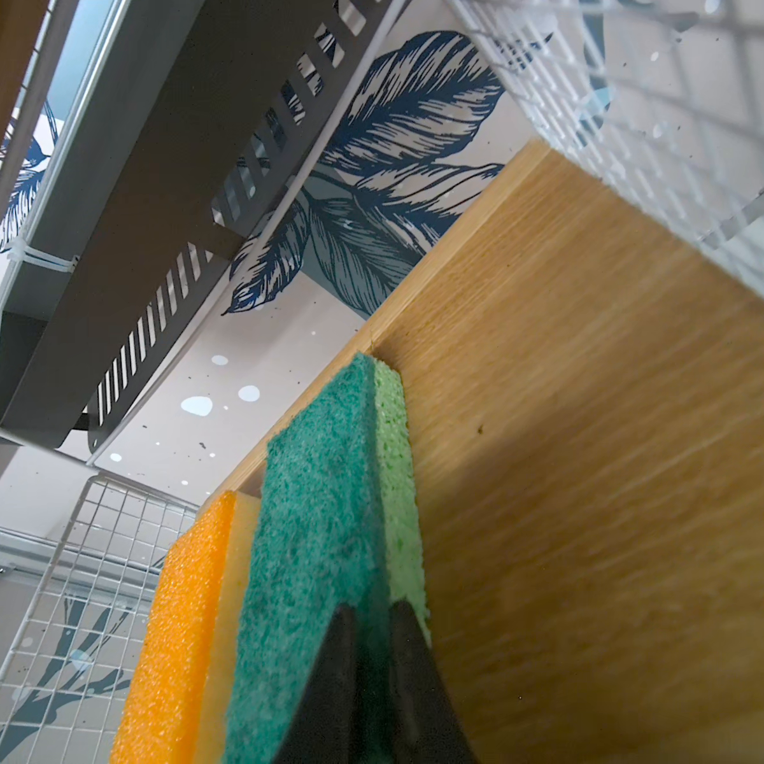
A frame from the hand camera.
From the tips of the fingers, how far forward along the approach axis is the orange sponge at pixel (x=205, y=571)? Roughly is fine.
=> 0.07 m
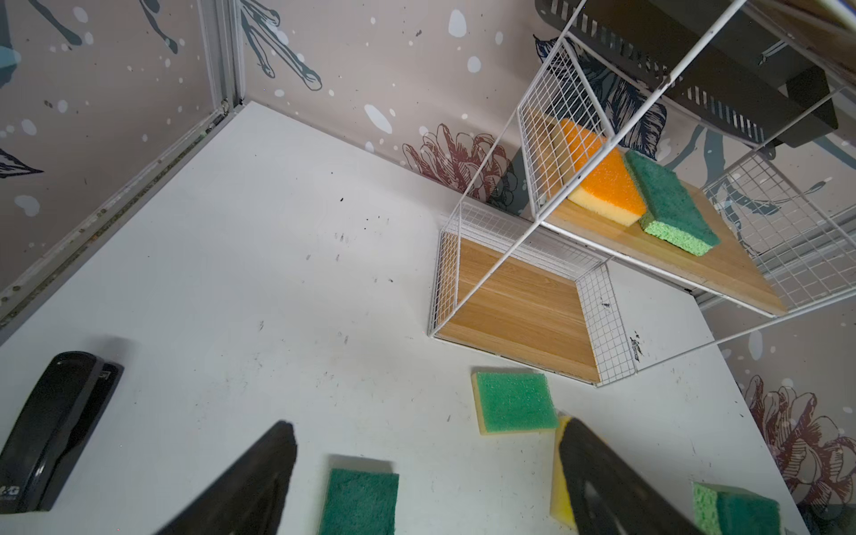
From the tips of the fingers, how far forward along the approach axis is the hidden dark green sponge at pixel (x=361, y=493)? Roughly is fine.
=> 0.10 m
